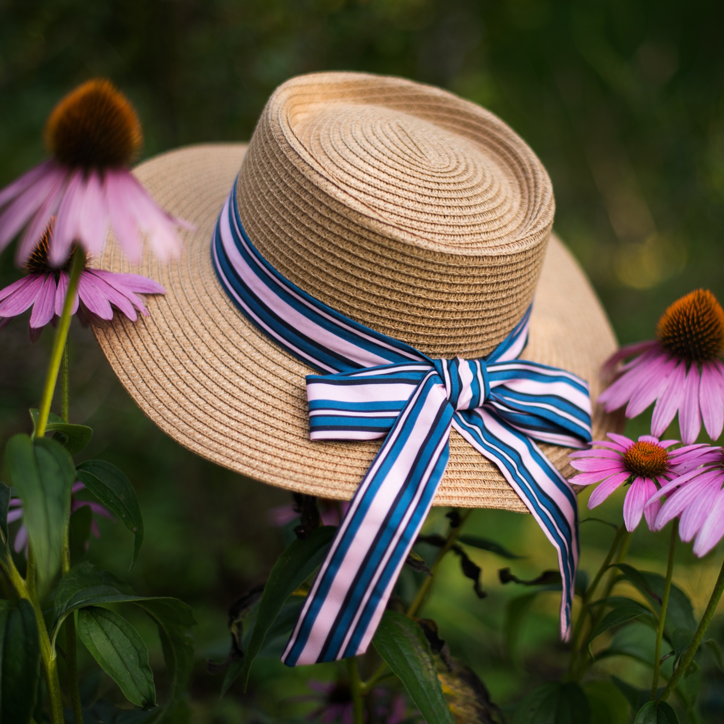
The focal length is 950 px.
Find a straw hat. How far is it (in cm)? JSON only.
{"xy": [363, 253], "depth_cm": 56.7}
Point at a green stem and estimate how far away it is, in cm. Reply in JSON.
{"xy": [60, 342], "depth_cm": 48.3}
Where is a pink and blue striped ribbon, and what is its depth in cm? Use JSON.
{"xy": [407, 433], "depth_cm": 57.0}
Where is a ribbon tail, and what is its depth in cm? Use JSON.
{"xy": [375, 533], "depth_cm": 54.7}
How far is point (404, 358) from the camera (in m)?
0.600
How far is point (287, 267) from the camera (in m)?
0.591
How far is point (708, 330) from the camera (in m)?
0.635
